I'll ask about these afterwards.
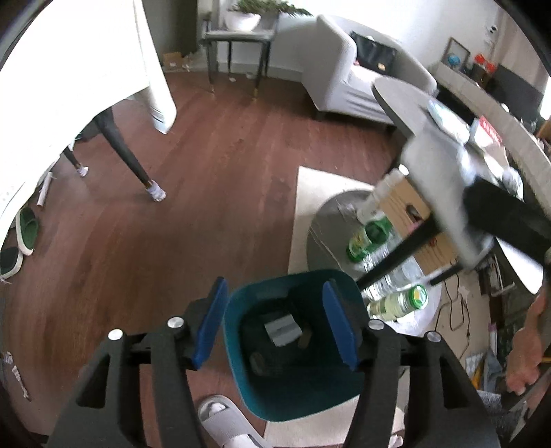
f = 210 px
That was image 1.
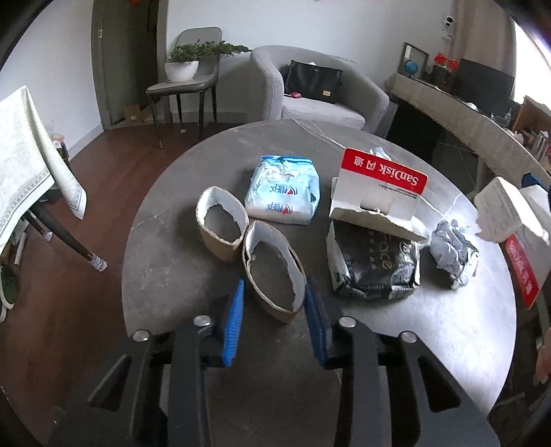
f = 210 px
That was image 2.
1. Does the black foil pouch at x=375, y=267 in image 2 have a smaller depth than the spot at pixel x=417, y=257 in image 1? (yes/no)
yes
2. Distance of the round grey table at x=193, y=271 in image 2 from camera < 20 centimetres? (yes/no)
yes
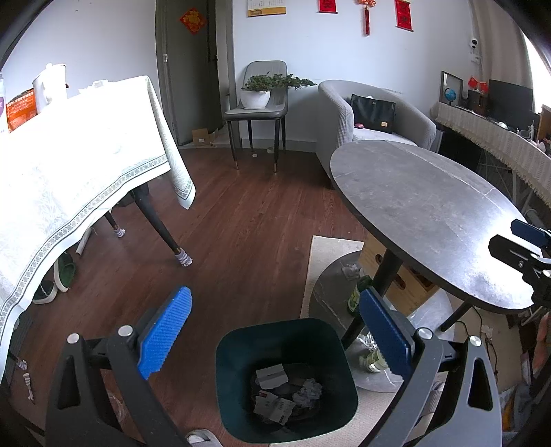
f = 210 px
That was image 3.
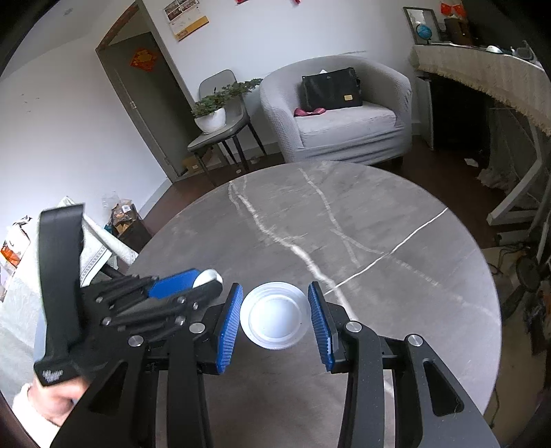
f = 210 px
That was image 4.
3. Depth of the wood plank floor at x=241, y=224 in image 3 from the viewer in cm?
102.4 centimetres
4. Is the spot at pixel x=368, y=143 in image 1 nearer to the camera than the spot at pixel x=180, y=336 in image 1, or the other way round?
the spot at pixel x=180, y=336 in image 1
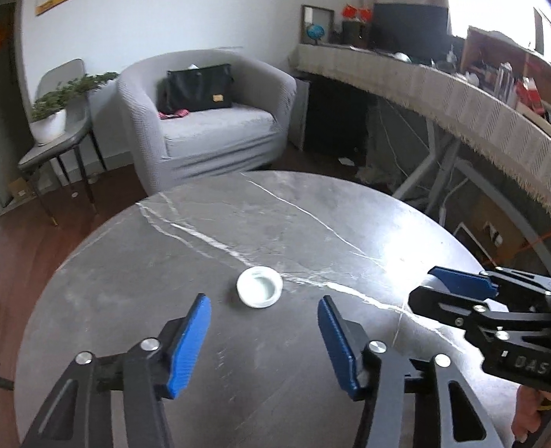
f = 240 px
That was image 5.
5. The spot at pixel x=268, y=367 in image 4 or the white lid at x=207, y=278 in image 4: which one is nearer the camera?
the spot at pixel x=268, y=367 in image 4
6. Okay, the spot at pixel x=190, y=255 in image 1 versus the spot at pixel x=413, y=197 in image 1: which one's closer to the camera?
the spot at pixel x=413, y=197 in image 1
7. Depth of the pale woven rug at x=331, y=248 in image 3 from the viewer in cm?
87.9 centimetres
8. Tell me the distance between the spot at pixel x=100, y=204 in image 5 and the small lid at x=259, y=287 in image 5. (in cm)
126.1 centimetres
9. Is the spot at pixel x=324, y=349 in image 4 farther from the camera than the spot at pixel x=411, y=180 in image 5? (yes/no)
no
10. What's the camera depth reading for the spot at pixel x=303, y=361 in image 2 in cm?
10.1 centimetres
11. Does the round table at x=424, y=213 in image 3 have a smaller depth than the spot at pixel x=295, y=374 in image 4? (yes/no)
no
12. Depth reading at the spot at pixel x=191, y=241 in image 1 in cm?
62.1 centimetres
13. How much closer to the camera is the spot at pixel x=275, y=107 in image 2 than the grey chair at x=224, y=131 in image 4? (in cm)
35.9 centimetres
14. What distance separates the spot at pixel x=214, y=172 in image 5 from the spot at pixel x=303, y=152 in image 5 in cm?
73.3 centimetres
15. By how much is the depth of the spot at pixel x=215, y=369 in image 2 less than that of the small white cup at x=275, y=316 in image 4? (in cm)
2.2 centimetres
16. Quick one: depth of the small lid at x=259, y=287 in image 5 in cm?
16.8 centimetres
